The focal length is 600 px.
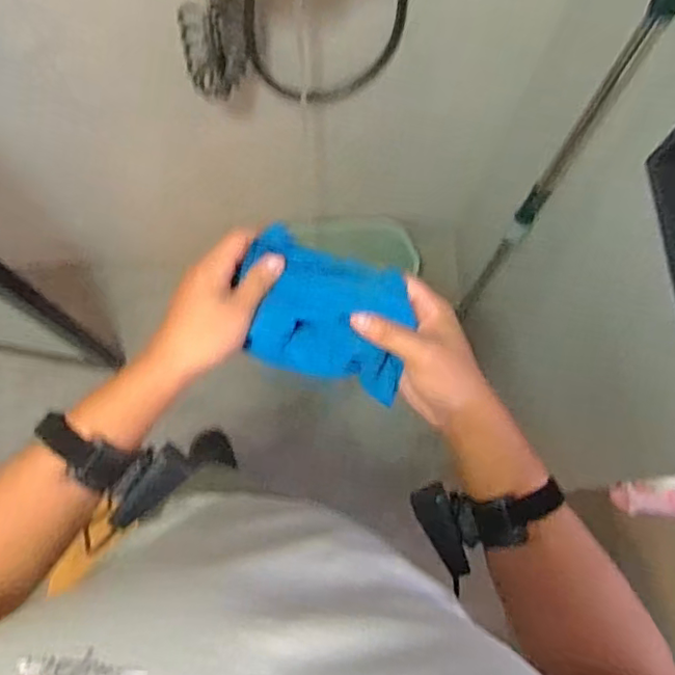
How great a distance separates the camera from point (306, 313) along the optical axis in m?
0.466

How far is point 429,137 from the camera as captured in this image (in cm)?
126.2

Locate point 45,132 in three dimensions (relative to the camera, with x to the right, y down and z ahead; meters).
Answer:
(-0.531, -0.372, 1.091)

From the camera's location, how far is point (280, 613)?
28.6 cm

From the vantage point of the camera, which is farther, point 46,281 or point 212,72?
point 46,281

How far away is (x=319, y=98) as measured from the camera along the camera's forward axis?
1053 mm

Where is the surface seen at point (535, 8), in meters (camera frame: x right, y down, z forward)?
(0.319, -0.530, 0.969)

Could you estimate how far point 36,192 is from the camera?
1188mm

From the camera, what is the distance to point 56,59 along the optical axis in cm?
95.8

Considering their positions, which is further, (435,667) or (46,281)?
(46,281)

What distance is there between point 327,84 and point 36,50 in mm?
460

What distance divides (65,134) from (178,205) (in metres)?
0.254

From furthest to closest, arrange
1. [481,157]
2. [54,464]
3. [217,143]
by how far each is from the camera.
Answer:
[481,157], [217,143], [54,464]

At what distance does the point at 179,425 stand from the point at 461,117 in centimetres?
98.0

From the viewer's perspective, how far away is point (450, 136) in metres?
1.254

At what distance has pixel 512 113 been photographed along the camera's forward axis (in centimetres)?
116.4

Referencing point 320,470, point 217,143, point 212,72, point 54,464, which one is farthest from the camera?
point 320,470

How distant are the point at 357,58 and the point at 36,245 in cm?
76.9

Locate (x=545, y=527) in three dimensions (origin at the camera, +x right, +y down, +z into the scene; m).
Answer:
(0.168, 0.152, 0.483)

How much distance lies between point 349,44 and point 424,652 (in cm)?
88.8

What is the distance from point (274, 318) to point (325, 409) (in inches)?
41.59

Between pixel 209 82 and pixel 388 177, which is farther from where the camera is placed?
pixel 388 177

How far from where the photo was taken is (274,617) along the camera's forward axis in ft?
0.921
